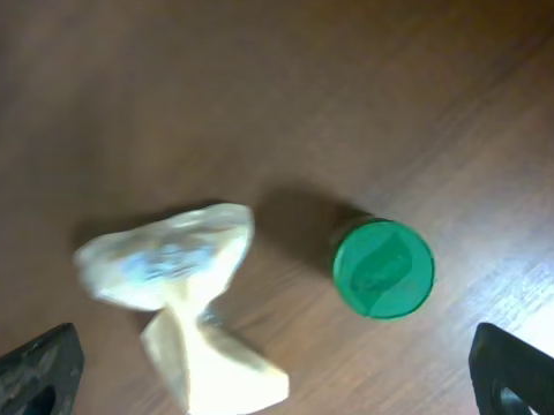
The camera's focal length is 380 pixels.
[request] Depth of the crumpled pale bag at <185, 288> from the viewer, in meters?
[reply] 0.263 m
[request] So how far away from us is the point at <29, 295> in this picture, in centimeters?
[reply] 35.3 cm
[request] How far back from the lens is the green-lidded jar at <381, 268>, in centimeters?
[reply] 24.5 cm
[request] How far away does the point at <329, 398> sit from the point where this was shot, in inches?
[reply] 13.1 in
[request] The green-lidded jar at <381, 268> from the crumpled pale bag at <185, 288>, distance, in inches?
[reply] 5.3 in
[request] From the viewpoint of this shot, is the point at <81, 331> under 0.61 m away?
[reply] yes
